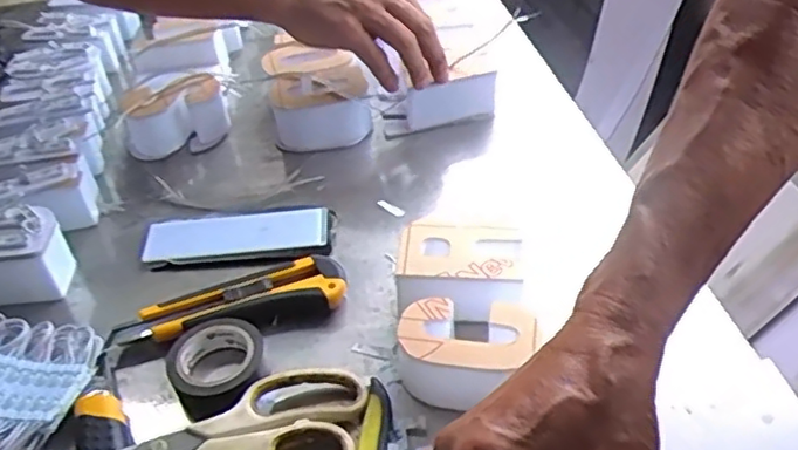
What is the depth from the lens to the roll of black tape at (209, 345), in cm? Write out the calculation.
Edge pixels: (166, 357), (262, 357)
Actual size parallel to the image plane ≈ 6.0 cm
Apparent size = 262 - 166 = 96 px
Focal length ≈ 750 px
Distance = focal length * actual size / apparent size = 750 * 6.0 / 96 = 46.9 cm
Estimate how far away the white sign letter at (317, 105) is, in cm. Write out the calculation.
Edge pixels: (269, 103), (369, 104)
Actual size parallel to the image plane ≈ 9.2 cm
Apparent size = sqrt((369 - 269)^2 + (104 - 103)^2) = 100 px
Distance = focal length * actual size / apparent size = 750 * 9.2 / 100 = 69.0 cm
